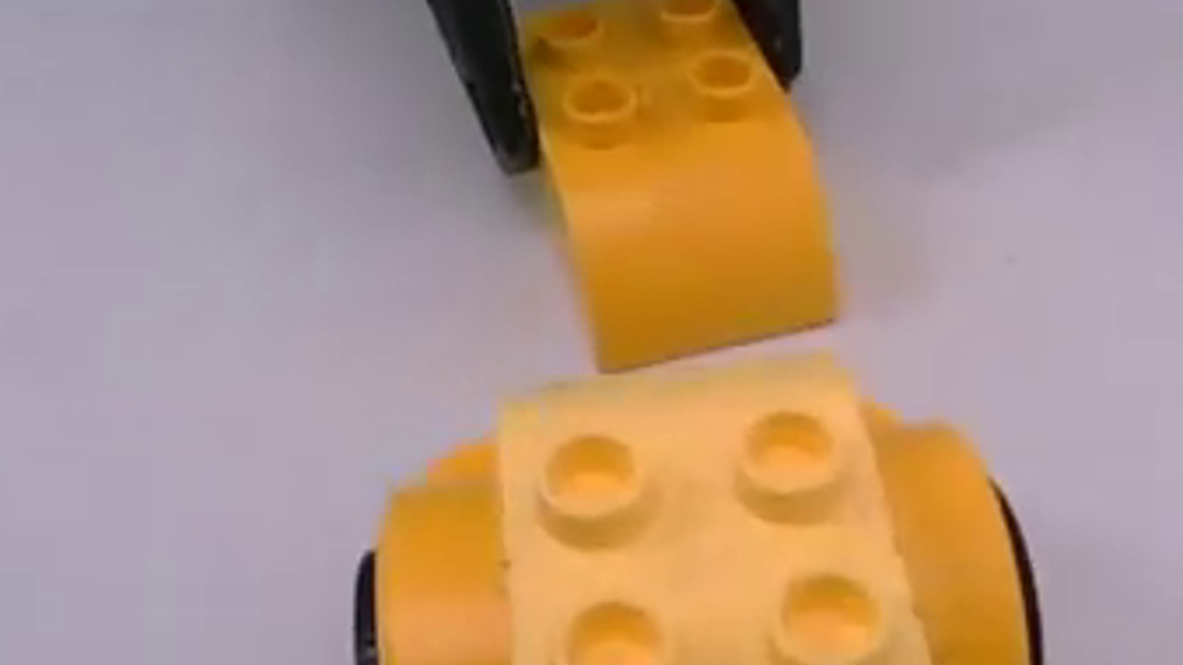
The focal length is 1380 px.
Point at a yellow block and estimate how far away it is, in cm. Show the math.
Position in the image: (680, 159)
Edge pixels: (558, 200), (806, 138)
Span in pixels = √((806 − 558)² + (200 − 138)²) = 256 px
Physical span ≈ 3.2 cm
Depth = focal length × physical span / span in pixels = 1380 × 3.2 / 256 = 17.2 cm
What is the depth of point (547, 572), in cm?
11.1
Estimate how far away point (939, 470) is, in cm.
12.5
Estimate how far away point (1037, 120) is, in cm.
20.8
